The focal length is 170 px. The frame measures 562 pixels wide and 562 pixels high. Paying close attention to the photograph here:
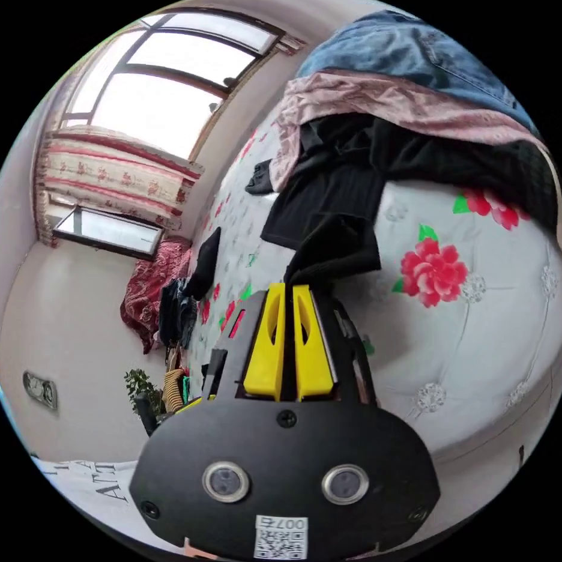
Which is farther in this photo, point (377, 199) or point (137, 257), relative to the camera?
point (137, 257)

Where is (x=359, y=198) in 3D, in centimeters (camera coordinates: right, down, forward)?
(12.5, -13.3, 23.6)

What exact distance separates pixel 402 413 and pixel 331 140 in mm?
439

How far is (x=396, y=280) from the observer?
17.6 cm

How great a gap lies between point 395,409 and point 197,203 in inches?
79.85

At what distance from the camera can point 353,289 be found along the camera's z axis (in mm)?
219

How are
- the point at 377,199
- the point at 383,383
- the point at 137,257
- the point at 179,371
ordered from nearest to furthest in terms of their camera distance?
the point at 383,383
the point at 377,199
the point at 179,371
the point at 137,257

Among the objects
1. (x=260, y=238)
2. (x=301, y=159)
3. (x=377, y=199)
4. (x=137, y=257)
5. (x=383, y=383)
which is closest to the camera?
(x=383, y=383)

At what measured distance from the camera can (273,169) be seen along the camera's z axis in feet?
1.496

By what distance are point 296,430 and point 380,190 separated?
29.0 cm

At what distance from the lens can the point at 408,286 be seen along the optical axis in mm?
162

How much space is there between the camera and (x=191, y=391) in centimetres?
72.7

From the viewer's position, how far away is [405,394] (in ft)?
0.419

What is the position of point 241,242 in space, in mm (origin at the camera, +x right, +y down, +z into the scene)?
(-141, -135, 577)

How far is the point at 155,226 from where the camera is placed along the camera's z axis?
1697 millimetres

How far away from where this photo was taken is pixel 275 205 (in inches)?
16.63

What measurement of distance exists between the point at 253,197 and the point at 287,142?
0.254m

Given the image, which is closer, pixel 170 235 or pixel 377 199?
pixel 377 199

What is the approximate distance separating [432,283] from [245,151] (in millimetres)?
1416

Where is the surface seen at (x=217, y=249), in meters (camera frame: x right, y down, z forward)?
(-0.322, -0.162, 0.816)

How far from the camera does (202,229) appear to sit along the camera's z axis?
1.445 meters

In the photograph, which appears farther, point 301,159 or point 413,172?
point 301,159

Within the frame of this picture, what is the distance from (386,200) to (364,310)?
0.528 feet
